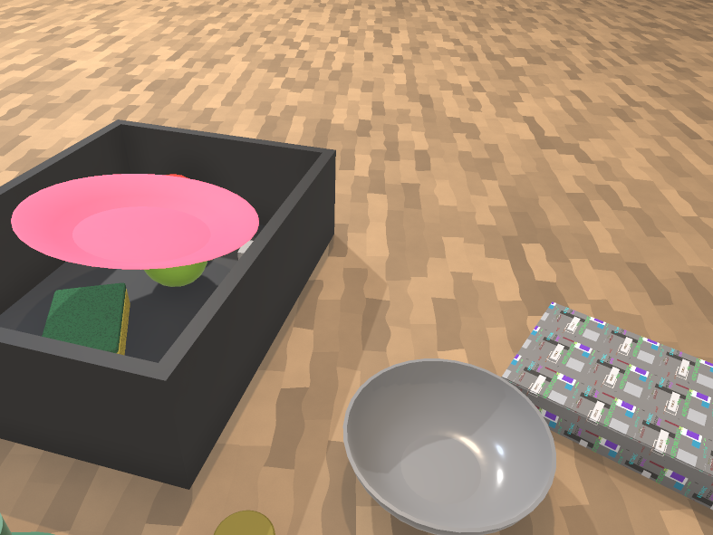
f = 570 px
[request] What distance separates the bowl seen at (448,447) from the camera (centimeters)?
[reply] It's roughly 47.6 centimeters from the lens.
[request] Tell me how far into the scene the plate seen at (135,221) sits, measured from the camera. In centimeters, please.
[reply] The camera is 59.4 centimeters from the plate seen at (135,221).
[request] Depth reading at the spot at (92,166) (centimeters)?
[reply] 69.4 centimeters.
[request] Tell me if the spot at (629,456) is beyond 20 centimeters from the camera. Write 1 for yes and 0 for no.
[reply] 1
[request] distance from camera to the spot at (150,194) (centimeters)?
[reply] Around 64.4 centimeters.
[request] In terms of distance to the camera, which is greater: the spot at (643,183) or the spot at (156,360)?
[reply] The spot at (643,183) is further away.
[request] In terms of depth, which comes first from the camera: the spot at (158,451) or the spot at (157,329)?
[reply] The spot at (158,451) is closer.
